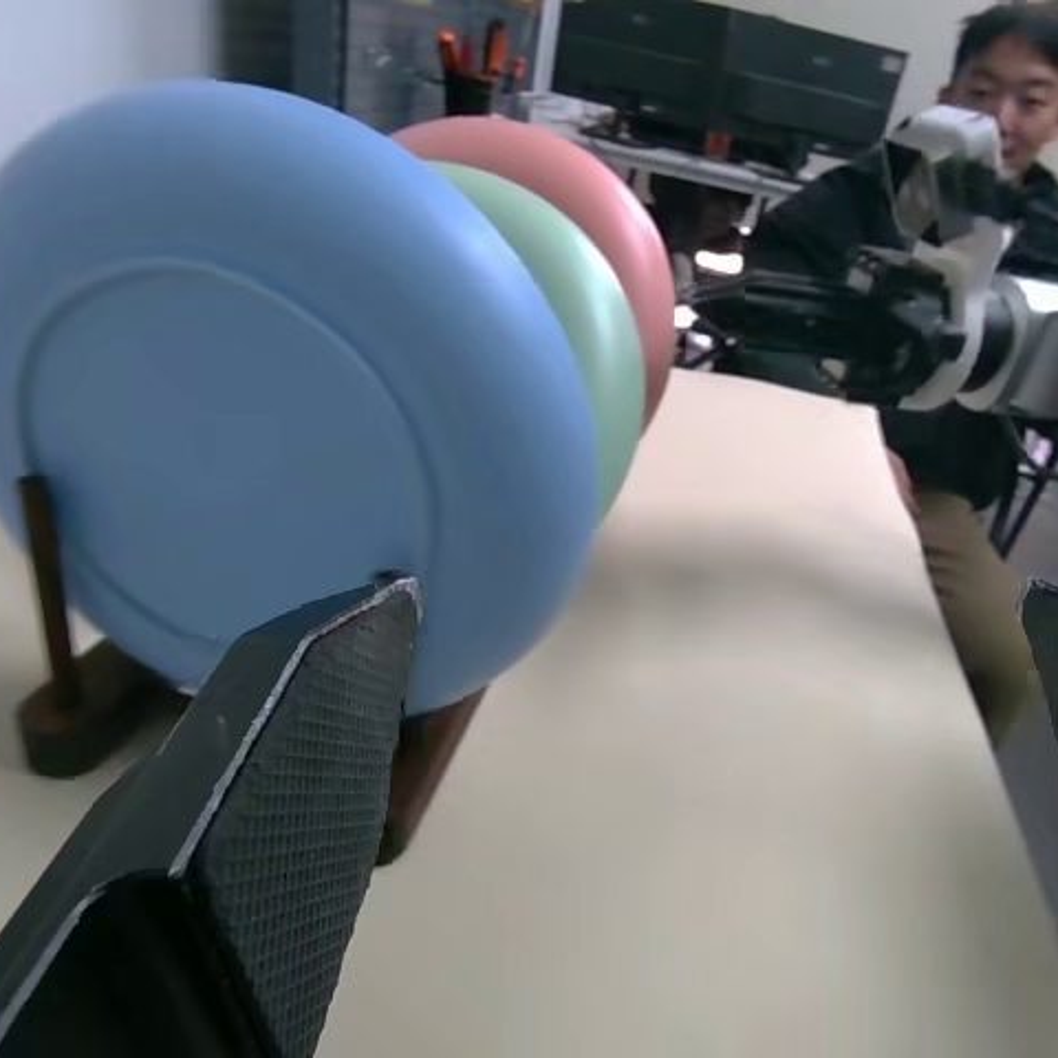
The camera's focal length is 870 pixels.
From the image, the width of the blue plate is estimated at 6.8 inches.
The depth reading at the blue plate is 8.2 inches.
